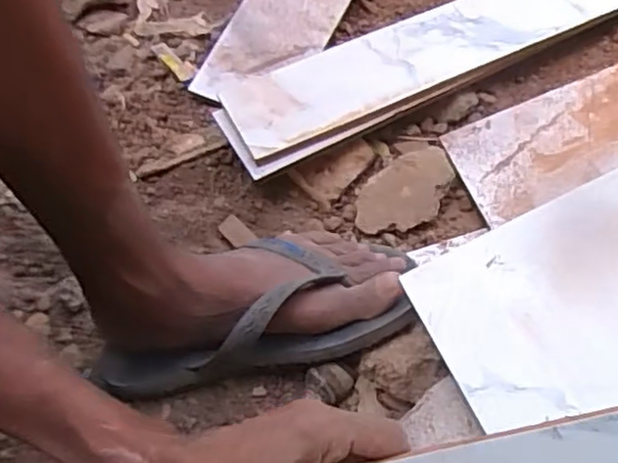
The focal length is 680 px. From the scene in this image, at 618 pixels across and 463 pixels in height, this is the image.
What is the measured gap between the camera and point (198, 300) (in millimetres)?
515

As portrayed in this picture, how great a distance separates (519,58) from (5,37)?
442 mm

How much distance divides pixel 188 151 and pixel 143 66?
13.1 centimetres

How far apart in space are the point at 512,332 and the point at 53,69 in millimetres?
306

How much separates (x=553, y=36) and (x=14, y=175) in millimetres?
469

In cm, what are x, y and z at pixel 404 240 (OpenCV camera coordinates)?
(8.6, 0.8, 59.1)

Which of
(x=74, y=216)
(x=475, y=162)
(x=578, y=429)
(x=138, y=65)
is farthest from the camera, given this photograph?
(x=138, y=65)

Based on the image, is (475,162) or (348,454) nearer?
(348,454)

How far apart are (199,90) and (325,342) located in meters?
0.31

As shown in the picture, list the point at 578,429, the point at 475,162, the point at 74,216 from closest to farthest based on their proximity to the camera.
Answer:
the point at 578,429
the point at 74,216
the point at 475,162

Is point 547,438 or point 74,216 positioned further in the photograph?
point 74,216

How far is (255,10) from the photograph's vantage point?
0.73 m

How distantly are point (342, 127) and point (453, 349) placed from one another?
0.24 m

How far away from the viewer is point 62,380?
0.35 meters

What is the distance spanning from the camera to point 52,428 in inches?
13.54

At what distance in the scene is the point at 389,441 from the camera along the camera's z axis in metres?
0.35

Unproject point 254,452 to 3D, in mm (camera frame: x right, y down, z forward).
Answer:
(-24, 105, 330)

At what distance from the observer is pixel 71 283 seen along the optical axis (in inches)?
24.53

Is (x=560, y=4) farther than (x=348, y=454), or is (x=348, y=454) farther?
(x=560, y=4)

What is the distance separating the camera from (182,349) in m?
0.55

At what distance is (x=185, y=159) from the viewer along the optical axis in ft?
2.17

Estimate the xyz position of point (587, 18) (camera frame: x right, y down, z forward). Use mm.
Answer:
(274, -211, 641)

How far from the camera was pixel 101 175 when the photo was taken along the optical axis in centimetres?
44.0
